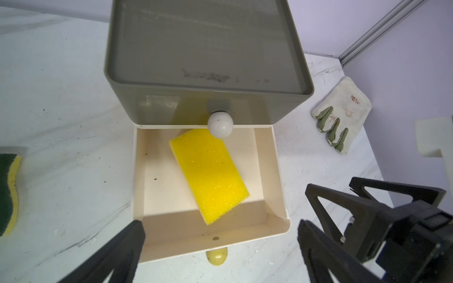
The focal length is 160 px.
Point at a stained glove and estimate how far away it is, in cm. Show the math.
Location: (340, 114)
Edges: (325, 98), (360, 130)
Span in the image = sqrt((360 - 325)^2 + (130 - 98)^2) = 47 px
Physical span ≈ 14.0 cm
Depth = focal length * physical span / span in the image = 160 * 14.0 / 47 = 47.7 cm
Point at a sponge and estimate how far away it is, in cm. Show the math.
Location: (216, 183)
Edges: (188, 183), (232, 161)
Span in the image = sqrt((232 - 188)^2 + (183 - 161)^2) = 49 px
Physical span ≈ 6.6 cm
Depth = focal length * physical span / span in the image = 160 * 6.6 / 49 = 21.6 cm
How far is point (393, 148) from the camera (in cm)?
48.7
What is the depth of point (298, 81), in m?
0.183
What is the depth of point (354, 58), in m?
0.587
